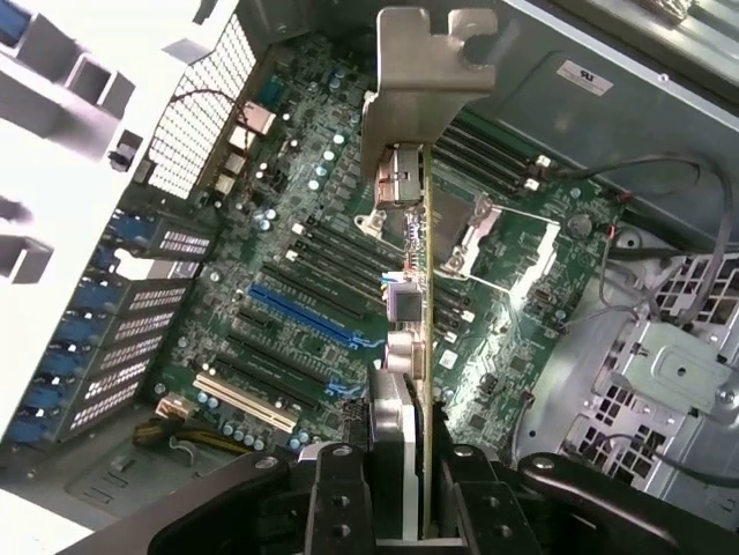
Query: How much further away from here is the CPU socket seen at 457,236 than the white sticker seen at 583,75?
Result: 10.8cm.
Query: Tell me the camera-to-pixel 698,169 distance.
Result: 28.5cm.
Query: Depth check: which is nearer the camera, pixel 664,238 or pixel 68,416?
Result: Pixel 68,416.
